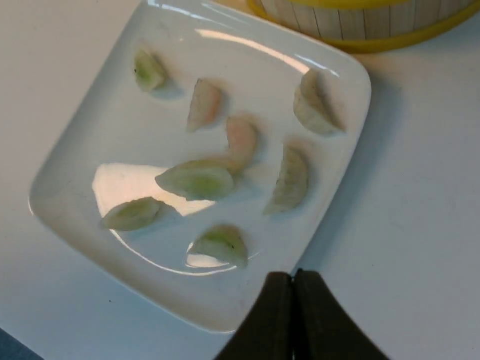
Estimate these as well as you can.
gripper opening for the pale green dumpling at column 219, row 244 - 3.7 cm.
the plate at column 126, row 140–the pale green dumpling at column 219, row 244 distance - 13.4 cm.
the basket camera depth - 33.4 cm.
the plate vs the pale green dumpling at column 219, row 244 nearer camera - The pale green dumpling.
